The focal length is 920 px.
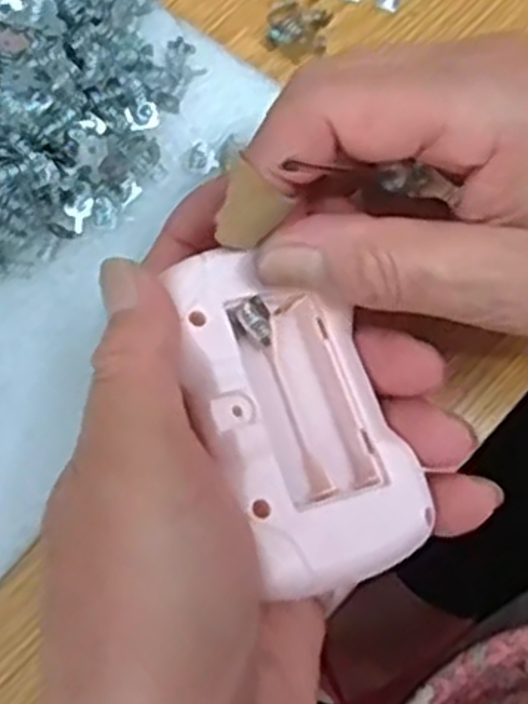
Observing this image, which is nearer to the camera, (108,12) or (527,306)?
(527,306)

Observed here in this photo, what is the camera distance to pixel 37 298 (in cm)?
28.4

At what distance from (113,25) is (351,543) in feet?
0.592

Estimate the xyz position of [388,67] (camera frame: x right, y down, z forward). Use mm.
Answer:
(30, -69, 222)

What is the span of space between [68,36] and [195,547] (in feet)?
0.557

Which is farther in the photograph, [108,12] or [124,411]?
[108,12]

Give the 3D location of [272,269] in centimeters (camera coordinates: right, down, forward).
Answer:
(0.2, -2.1, 23.3)

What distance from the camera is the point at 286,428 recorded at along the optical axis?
246mm

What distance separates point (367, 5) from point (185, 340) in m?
0.173

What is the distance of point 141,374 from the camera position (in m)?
0.215

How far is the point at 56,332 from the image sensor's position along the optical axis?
284 mm

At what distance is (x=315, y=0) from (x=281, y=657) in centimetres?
22.1

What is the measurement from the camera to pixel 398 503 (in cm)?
23.5

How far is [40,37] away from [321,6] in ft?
0.362

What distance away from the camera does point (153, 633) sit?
0.194 meters

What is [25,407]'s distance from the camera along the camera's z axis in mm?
279

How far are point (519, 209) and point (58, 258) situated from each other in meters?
0.140

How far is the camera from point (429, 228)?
0.759ft

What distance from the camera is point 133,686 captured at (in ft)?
0.633

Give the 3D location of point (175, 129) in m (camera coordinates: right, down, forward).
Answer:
(-0.030, -0.075, 0.302)
